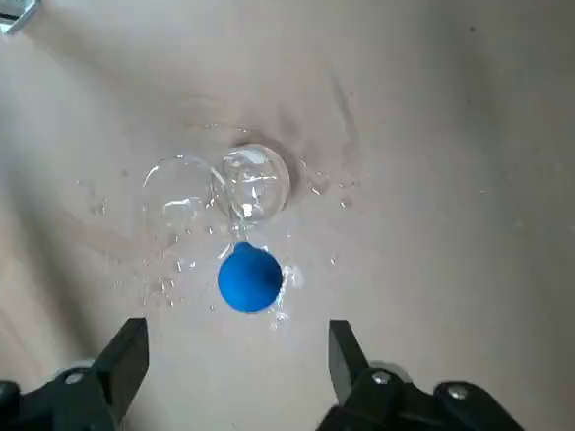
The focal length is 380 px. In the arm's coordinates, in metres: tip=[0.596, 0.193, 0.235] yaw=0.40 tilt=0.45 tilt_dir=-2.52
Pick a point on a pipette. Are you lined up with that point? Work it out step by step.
Pipette: at (250, 277)
Where the gripper would land: (275, 293)
Offset right in the image ≈ -0.012 m
Offset up in the image ≈ 0.008 m
Image right, in the arm's axes = (cos(yaw), sin(yaw)) = (cos(0.40), sin(0.40)) = (0.921, 0.389)
Image up, in the arm's axes = (-sin(yaw), cos(yaw)) = (-0.389, 0.921)
Move = offset right * image right + offset up * image up = -0.012 * (0.921, 0.389) + 0.008 * (-0.389, 0.921) = (-0.014, 0.003) m
Goal = tip + move = (0.596, 0.193) + (-0.014, 0.003) = (0.582, 0.196) m
Length of the move = sqrt((-0.014)^2 + 0.003^2) = 0.014 m
Lined up (within 0.02 m)? 0.014 < 0.02, so yes
